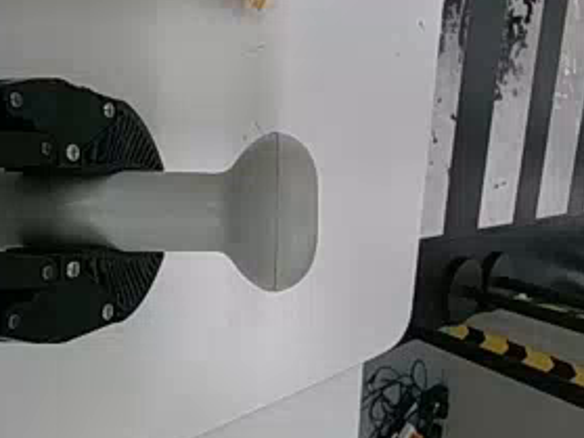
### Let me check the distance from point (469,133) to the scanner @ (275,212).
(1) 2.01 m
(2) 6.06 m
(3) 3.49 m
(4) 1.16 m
1

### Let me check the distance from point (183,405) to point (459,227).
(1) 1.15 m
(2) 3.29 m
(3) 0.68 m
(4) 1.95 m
4

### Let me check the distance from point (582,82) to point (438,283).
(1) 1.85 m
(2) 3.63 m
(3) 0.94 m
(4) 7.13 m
1

